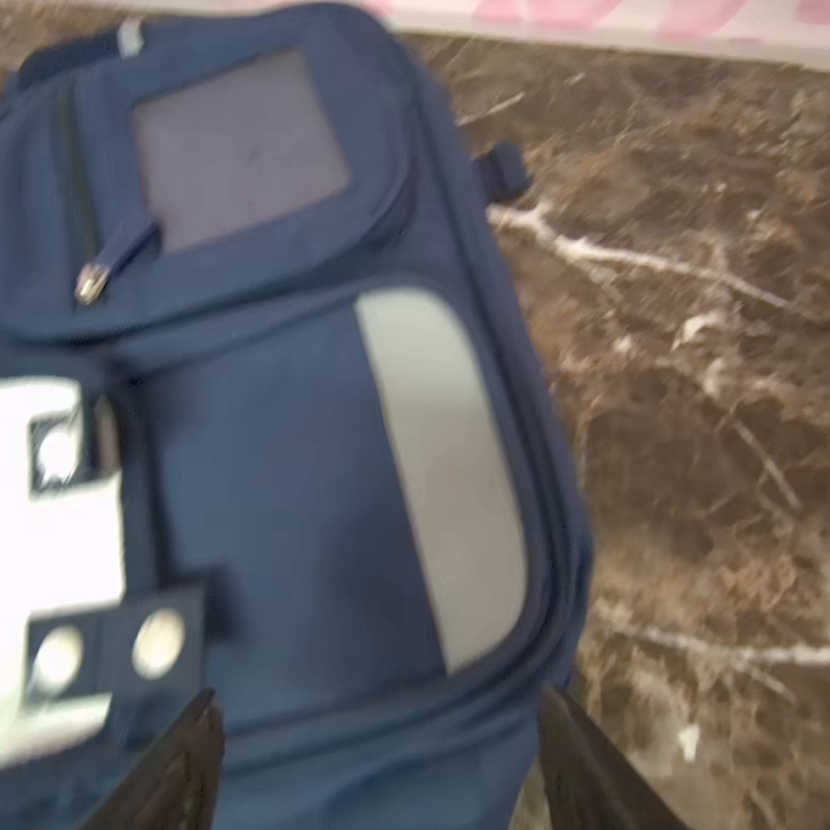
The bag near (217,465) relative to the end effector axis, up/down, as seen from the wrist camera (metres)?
up: 0.005 meters
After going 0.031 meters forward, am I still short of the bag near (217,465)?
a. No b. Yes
b
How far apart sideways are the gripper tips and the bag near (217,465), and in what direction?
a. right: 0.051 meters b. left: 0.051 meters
b
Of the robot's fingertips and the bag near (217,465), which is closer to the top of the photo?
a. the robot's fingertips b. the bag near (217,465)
b
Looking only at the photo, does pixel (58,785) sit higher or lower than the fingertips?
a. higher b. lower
b
